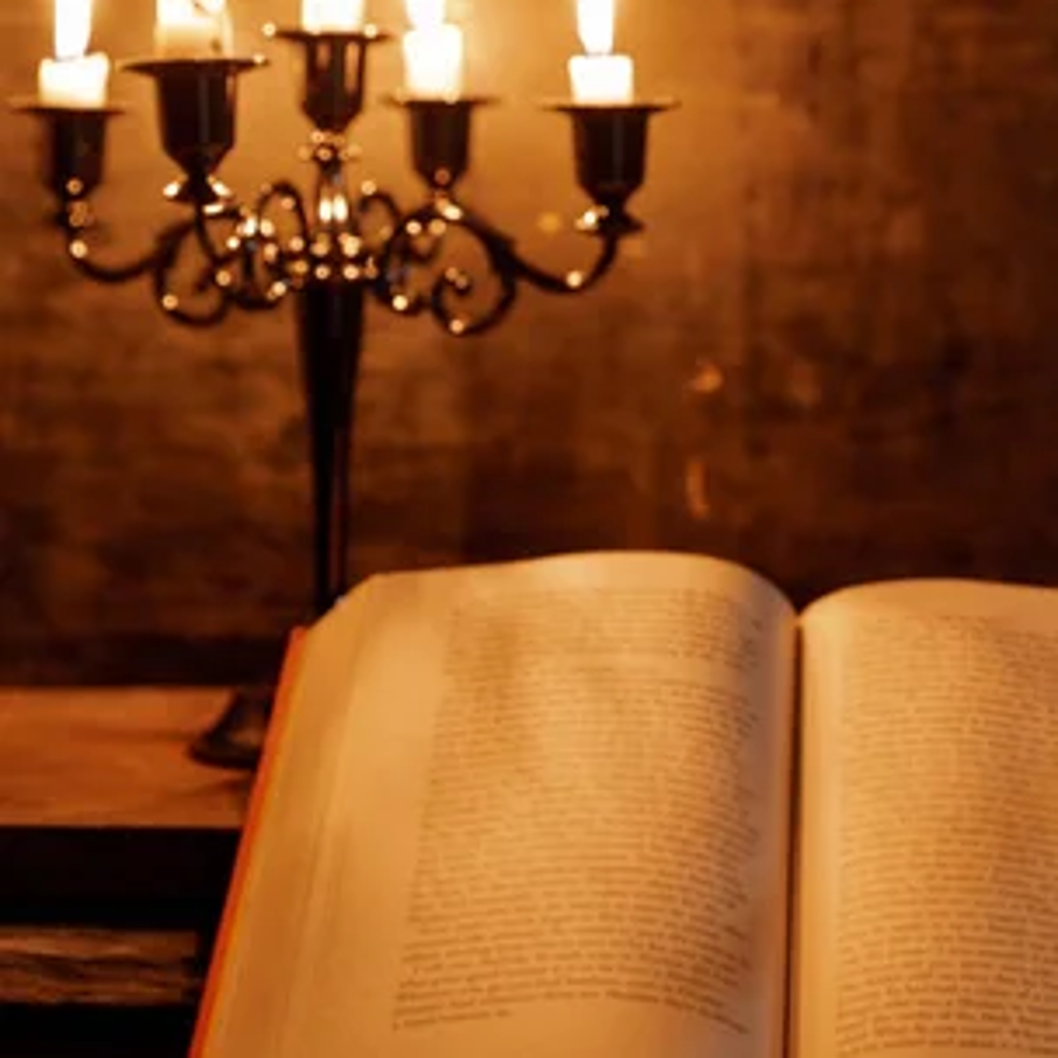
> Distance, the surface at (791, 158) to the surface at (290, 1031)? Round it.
0.5m
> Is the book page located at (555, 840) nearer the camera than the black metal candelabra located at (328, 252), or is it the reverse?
the book page
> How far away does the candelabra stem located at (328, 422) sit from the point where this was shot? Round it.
1.5m
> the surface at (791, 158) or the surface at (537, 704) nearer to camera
the surface at (537, 704)
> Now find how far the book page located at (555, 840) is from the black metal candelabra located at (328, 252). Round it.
0.3m
